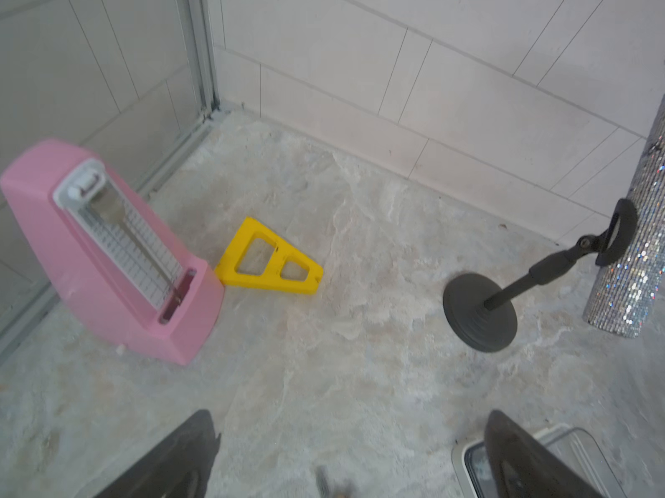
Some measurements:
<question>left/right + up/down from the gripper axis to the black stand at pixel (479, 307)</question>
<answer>right: 18.5 cm, down: 14.8 cm</answer>
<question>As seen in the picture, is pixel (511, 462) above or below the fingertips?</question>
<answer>below</answer>
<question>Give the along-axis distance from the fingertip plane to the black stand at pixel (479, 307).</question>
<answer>26.4 cm</answer>
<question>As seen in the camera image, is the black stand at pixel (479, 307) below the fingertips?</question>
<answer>no</answer>
